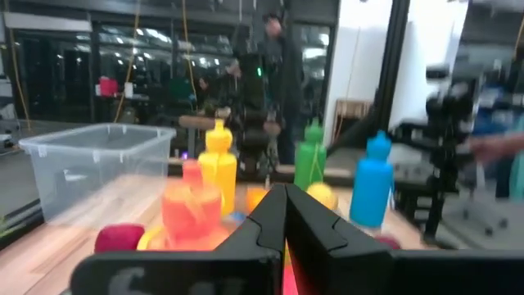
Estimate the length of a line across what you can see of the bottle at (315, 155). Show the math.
Physical size ≈ 7.0 cm
Endpoints: (298, 152), (326, 157)
Apparent size = √((326 - 298)² + (157 - 152)²) = 28 px
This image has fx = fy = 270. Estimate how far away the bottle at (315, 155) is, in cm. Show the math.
Depth = focal length × physical size / apparent size = 270 × 7.0 / 28 = 67.5 cm
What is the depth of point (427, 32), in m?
3.947
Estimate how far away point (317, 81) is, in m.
5.023
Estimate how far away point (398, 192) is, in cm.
78.0
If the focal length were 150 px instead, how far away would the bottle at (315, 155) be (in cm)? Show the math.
Depth = focal length × physical size / apparent size = 150 × 7.0 / 28 = 37.5 cm
